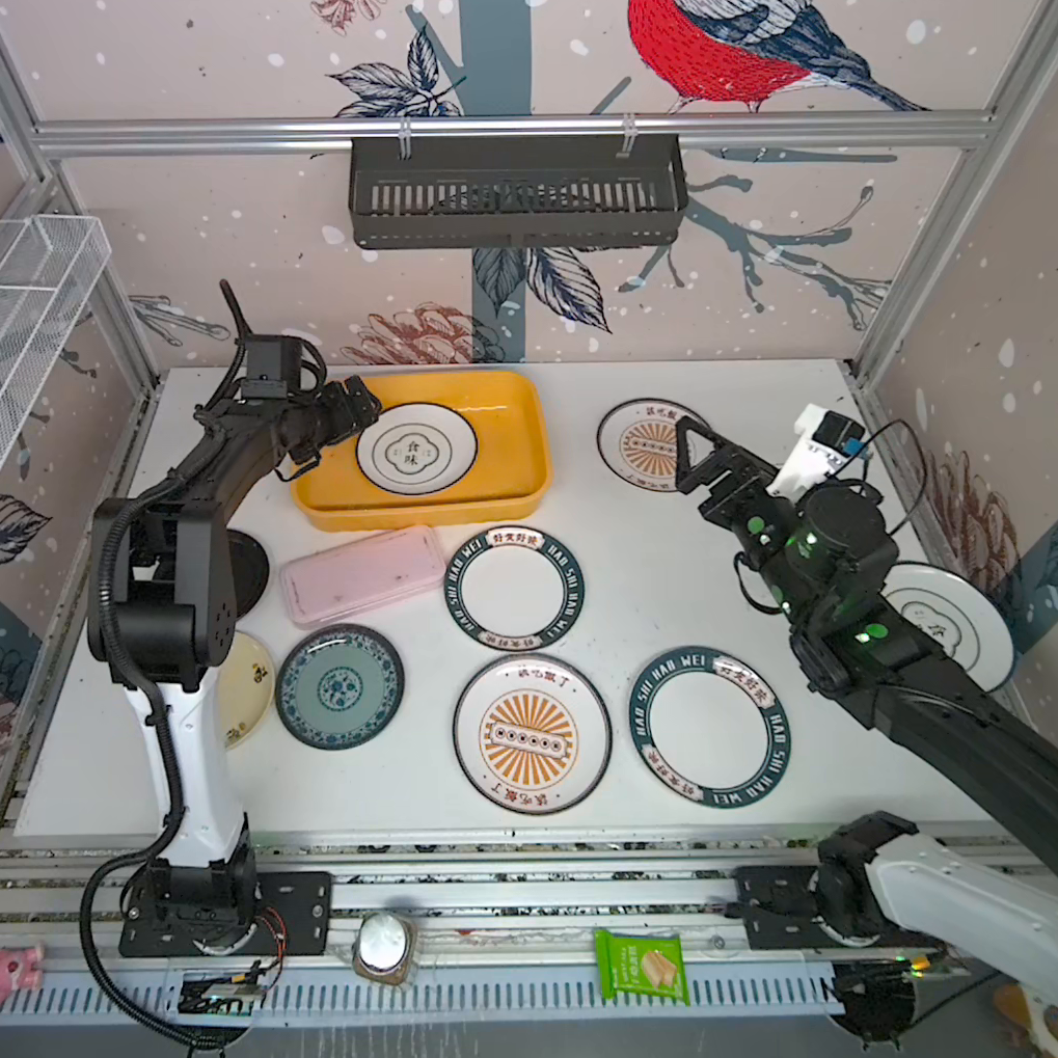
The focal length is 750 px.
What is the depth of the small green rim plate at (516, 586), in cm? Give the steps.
True size ~ 16.8 cm
Edge pixels: (516, 523), (516, 650)
Size in the image = 650 - 523 = 127 px
Distance from the camera = focal length * true size / size in the image = 750 * 16.8 / 127 = 99.2 cm
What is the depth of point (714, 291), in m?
1.166
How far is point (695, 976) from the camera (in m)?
0.711
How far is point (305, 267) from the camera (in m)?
1.126
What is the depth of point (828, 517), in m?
0.575
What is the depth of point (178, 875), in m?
0.643
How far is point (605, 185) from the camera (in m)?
0.957
